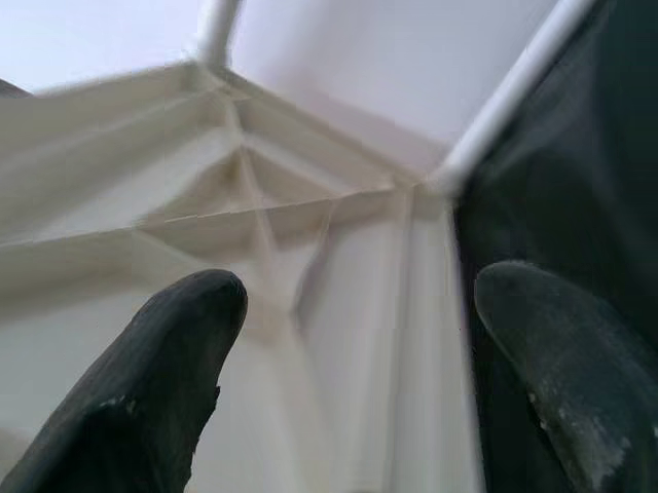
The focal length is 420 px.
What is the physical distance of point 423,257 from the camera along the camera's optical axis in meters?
0.412

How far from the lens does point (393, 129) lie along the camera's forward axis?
0.607 metres

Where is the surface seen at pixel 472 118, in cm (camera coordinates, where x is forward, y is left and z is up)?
(57.0, -19.8, 16.8)

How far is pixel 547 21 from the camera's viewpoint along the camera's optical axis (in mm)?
473

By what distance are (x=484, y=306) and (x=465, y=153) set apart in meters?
0.434

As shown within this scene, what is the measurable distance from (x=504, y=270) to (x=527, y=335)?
1.7 cm

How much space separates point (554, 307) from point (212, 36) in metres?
0.500

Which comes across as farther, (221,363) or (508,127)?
(508,127)

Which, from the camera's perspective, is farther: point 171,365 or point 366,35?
point 366,35

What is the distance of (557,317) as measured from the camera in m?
0.075

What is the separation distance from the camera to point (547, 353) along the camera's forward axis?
76 millimetres

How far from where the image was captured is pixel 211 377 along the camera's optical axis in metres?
0.082

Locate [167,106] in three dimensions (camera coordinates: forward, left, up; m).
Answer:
(0.402, 0.156, 0.130)

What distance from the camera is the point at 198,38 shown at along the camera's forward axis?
1.575 ft

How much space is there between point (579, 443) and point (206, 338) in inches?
2.62

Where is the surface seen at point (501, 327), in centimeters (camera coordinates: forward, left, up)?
(9.2, -3.8, -1.9)

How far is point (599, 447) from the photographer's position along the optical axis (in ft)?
0.204

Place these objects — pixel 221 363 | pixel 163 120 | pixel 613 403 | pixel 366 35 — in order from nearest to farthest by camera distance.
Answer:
pixel 613 403 < pixel 221 363 < pixel 163 120 < pixel 366 35

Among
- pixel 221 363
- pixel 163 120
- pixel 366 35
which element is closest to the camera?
pixel 221 363

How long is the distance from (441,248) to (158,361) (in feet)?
1.312

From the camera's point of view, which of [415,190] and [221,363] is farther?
[415,190]

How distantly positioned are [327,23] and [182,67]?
22.3 centimetres

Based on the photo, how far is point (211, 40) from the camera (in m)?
0.477
